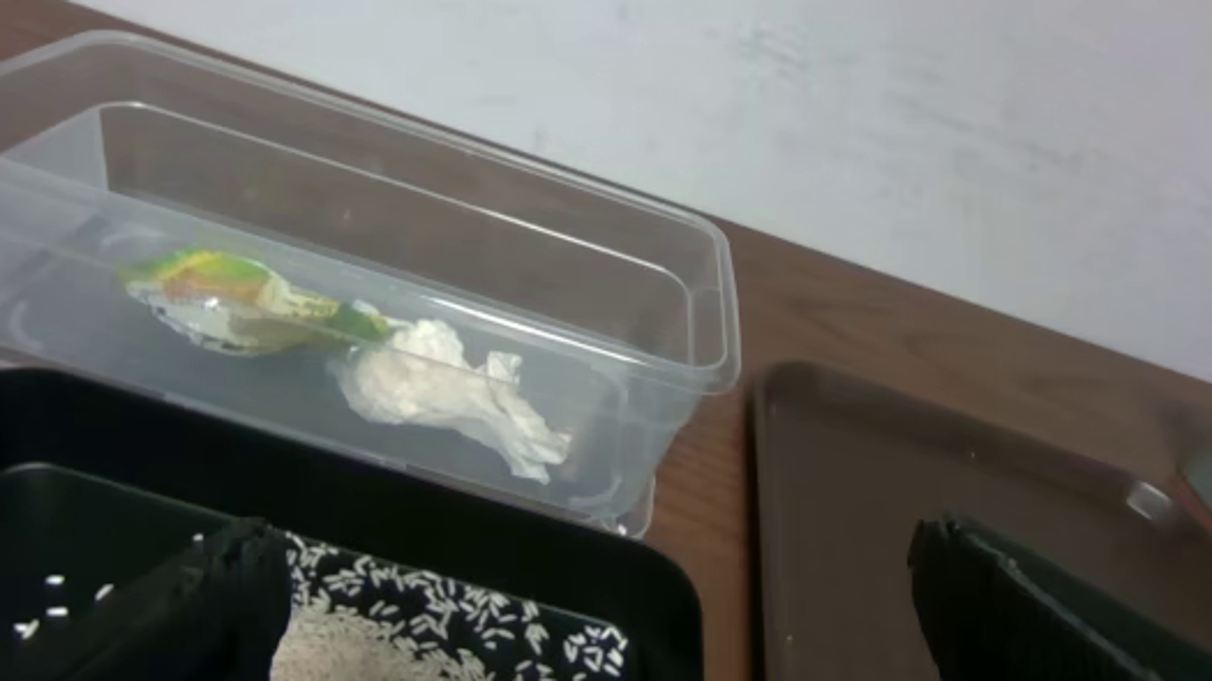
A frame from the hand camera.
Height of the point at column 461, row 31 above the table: 76 mm
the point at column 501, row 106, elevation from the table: 29 mm
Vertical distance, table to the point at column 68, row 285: 45 mm
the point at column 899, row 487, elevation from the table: 0 mm
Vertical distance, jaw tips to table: 183 mm
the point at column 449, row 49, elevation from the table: 60 mm
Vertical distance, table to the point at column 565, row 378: 76 mm
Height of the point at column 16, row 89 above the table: 92 mm
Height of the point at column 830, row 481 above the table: 0 mm
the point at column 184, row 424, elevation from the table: 35 mm
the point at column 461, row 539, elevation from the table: 20 mm
